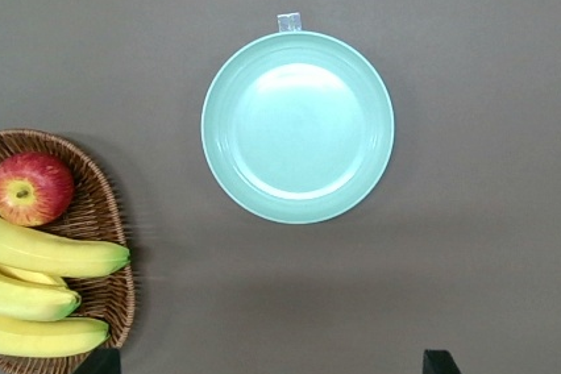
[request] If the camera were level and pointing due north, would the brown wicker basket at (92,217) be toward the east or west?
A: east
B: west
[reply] B
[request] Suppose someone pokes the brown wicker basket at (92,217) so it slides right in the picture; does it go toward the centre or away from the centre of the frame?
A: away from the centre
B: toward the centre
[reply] B
